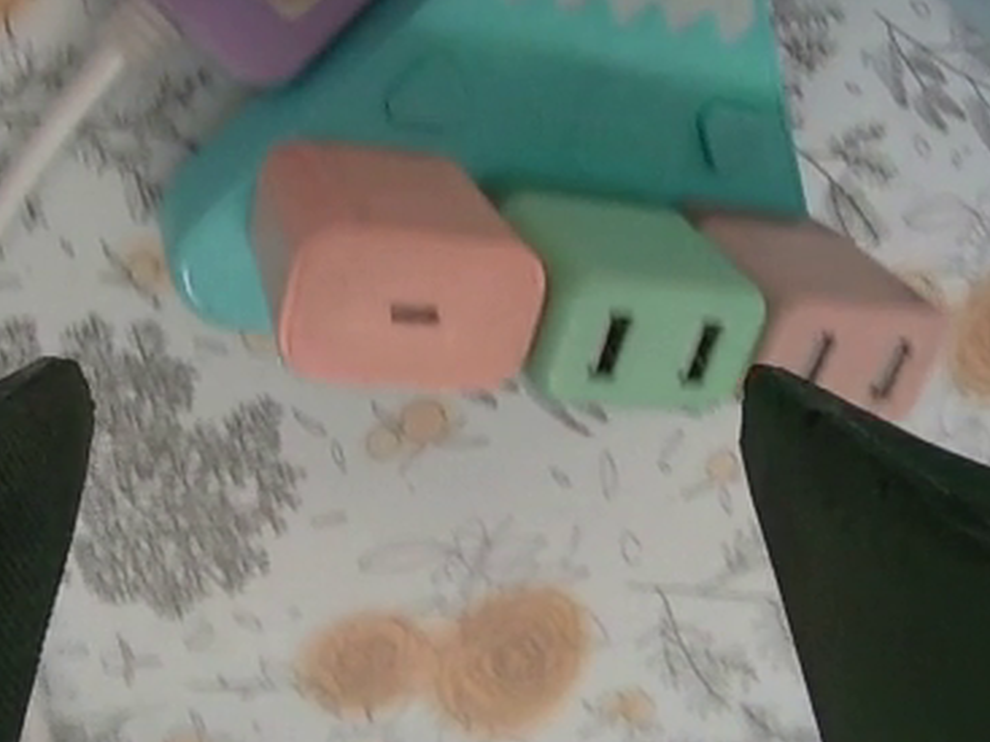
Input: After releasing the pink plug at <832, 333>, which way in the camera image should the wrist move to get to the teal mountain-shaped socket, left or right?
Output: left
Input: If the camera image were flipped horizontally, on which side of the teal mountain-shaped socket would the salmon plug at <400, 303> appear, left or right?
Output: right
Input: To place a cup beside the salmon plug at <400, 303> on the side away from the pink plug at <832, 333>, should it go right or left of the salmon plug at <400, 303> in the image?
Output: left
Input: If y increases upward from the bottom of the image, is the y of the teal mountain-shaped socket minus the y of the pink plug at <832, 333> negative or positive?
Output: positive
Input: After turning the picture upside down, would the pink plug at <832, 333> end up nearer the top edge than the teal mountain-shaped socket?
Output: yes
